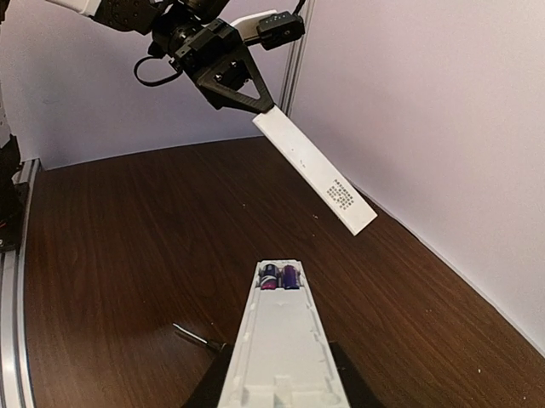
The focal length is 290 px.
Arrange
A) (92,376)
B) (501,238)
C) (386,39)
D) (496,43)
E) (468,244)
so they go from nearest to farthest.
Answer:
(92,376) < (496,43) < (501,238) < (468,244) < (386,39)

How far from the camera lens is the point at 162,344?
29.9 cm

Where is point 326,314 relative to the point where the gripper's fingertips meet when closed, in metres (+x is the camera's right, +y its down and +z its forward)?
(0.069, 0.105, 0.290)

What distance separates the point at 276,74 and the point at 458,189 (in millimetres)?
595

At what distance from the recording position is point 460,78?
1.460 ft

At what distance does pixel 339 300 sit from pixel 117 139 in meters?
0.627

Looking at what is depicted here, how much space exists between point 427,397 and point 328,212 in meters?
0.394

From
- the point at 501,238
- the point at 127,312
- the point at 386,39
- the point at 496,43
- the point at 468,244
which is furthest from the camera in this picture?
the point at 386,39

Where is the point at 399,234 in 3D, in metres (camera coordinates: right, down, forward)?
(0.258, 0.068, 0.566)

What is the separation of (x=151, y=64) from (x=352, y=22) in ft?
1.648

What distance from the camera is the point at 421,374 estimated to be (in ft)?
1.030

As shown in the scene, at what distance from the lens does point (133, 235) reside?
42.9 cm

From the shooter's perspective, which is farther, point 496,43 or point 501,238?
point 501,238

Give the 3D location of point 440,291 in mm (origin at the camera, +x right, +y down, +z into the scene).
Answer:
(297, 163, 448)

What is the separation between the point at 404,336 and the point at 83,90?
31.18 inches

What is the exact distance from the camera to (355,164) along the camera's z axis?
0.715 m

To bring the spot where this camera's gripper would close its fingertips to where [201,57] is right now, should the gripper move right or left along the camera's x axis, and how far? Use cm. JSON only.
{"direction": "left", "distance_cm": 7.9}

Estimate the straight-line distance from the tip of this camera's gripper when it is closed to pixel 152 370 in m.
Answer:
0.266

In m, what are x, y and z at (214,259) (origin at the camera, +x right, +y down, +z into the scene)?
(-0.095, 0.088, 0.428)

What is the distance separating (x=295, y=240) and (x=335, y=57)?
50.1cm

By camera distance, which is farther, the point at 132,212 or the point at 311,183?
the point at 132,212

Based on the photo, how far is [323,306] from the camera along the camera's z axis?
39.4 centimetres

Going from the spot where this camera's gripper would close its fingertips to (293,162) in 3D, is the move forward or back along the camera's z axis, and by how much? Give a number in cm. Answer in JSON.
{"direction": "forward", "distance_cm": 17.3}

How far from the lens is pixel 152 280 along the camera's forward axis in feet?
1.216

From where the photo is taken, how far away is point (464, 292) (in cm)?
45.2

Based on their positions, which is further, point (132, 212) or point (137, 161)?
point (137, 161)

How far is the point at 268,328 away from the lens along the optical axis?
89 mm
